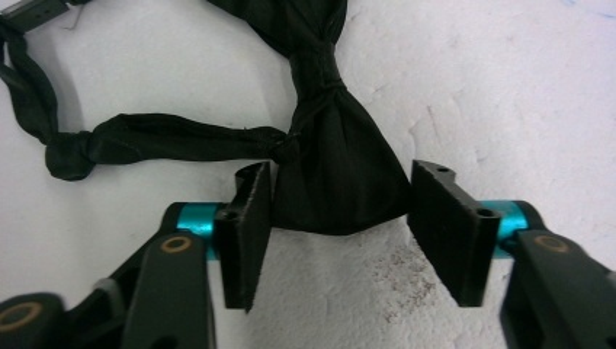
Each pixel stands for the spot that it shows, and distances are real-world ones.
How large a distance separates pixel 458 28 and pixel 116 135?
0.126 meters

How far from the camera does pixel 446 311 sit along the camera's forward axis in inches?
4.29

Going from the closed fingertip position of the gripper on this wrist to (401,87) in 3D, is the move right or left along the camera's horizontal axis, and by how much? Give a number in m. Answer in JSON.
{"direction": "right", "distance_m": 0.025}

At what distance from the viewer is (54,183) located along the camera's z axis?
10.5cm

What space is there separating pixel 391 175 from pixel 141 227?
0.273 feet

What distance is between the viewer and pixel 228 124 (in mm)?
109

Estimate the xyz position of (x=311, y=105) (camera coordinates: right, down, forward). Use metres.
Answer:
(0.001, -0.021, 0.095)

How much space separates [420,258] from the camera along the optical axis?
0.110 meters

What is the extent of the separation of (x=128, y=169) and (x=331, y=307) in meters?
0.084

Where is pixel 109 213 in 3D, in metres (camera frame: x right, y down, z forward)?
(-0.067, 0.013, 0.105)

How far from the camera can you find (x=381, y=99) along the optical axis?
113 millimetres

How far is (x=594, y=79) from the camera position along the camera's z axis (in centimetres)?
11.9

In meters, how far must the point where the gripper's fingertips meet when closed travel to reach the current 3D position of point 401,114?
0.039

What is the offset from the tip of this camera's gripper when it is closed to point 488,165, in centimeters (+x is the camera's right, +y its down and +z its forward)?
(5.7, -1.2, 0.2)

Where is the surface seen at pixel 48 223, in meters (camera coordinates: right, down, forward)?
(-0.087, 0.016, 0.104)

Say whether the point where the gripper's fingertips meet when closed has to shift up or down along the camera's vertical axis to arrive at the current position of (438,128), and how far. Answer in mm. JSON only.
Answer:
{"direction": "up", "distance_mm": 25}

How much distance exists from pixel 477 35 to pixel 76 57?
144 mm

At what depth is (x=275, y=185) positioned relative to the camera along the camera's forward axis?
97mm

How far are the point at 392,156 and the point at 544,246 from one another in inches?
1.63

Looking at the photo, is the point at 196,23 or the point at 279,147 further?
the point at 196,23

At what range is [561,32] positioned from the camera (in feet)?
0.393

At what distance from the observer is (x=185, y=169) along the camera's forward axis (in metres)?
0.108

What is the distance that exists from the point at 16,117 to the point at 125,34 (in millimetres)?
43

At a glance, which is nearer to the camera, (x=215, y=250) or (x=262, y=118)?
(x=215, y=250)
